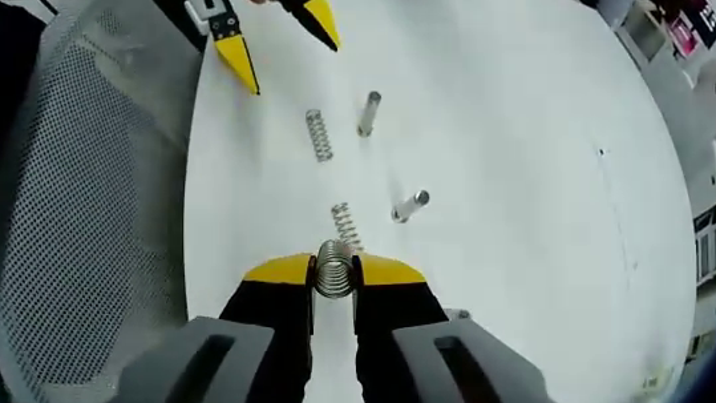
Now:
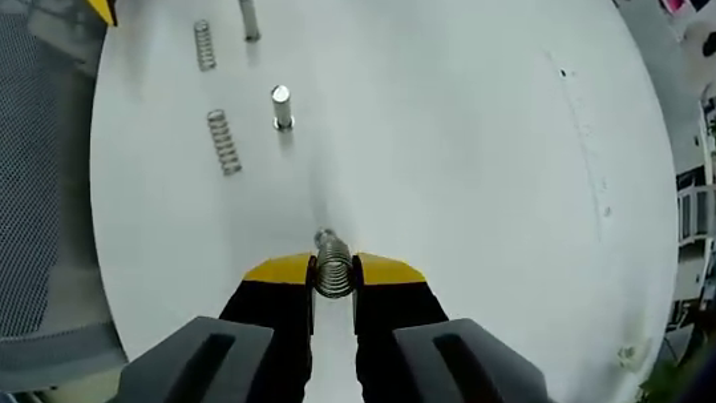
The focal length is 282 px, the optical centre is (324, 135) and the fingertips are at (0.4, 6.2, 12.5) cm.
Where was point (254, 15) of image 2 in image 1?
[374, 115]
